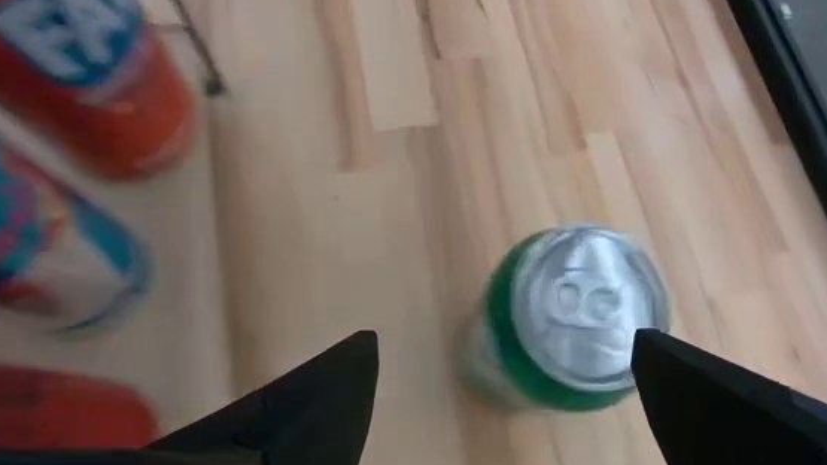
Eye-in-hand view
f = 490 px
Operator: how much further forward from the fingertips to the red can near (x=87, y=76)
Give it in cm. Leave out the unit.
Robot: 8.7
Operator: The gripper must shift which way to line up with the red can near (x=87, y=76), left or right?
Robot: left
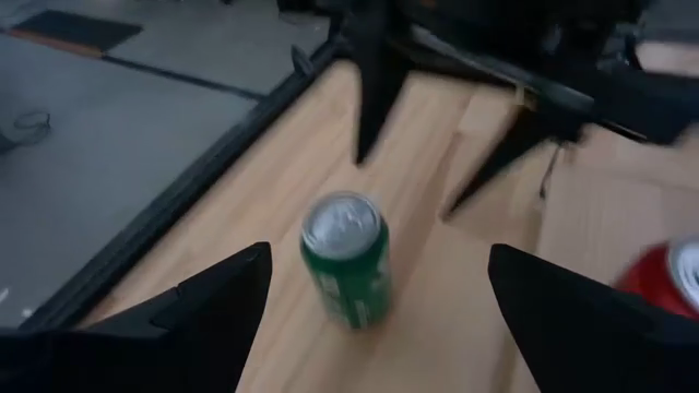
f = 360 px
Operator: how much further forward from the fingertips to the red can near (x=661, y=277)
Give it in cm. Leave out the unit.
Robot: 3.9
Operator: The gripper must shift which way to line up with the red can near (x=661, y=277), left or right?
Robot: right
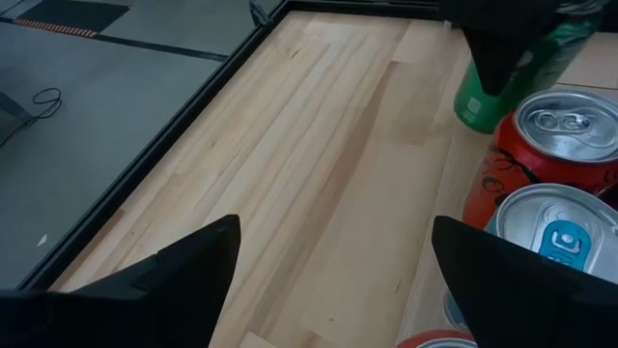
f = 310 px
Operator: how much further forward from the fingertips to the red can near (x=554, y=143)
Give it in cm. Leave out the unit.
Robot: 6.3
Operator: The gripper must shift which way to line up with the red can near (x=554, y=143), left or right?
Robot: right
